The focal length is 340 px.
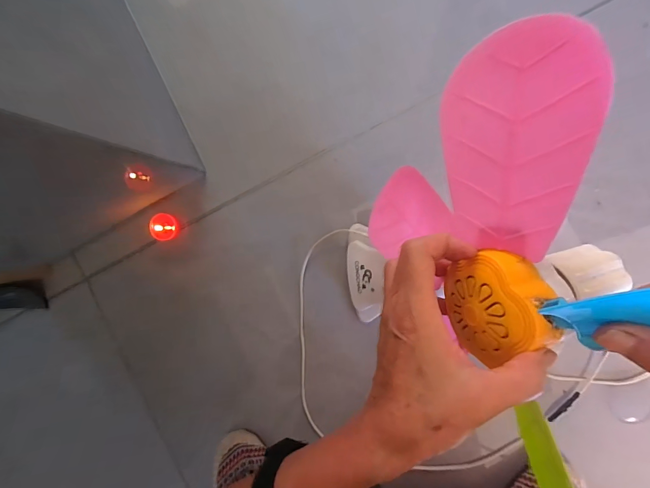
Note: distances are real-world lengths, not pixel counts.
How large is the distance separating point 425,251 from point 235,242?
0.987ft

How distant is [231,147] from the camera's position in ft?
1.324

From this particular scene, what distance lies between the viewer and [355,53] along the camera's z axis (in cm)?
38.8

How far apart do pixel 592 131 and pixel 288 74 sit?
32.8 centimetres

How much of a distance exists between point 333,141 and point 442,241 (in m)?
0.241

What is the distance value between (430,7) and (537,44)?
265 mm

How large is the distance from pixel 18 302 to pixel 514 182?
1.632 feet

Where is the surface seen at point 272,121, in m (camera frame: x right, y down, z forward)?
(-0.062, -0.144, 0.403)

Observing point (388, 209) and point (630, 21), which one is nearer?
point (388, 209)

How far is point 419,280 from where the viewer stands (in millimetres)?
191

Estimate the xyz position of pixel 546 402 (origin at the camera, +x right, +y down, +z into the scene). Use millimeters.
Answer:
(252, 180, 390)

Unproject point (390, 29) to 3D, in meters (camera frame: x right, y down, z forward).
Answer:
(0.073, -0.241, 0.383)

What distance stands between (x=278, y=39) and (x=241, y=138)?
12.2 centimetres

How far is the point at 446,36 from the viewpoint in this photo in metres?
0.375

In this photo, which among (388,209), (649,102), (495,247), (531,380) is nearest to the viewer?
(531,380)

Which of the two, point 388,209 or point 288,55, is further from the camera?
point 288,55

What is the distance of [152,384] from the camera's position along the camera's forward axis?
0.484 m

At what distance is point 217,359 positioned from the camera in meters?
0.454

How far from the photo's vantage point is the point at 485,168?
198mm

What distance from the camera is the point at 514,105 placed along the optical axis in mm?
180

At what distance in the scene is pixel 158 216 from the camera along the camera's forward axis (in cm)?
41.1

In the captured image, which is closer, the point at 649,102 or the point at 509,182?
the point at 509,182

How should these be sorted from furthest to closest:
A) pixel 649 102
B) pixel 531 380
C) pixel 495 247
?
pixel 649 102 > pixel 495 247 > pixel 531 380
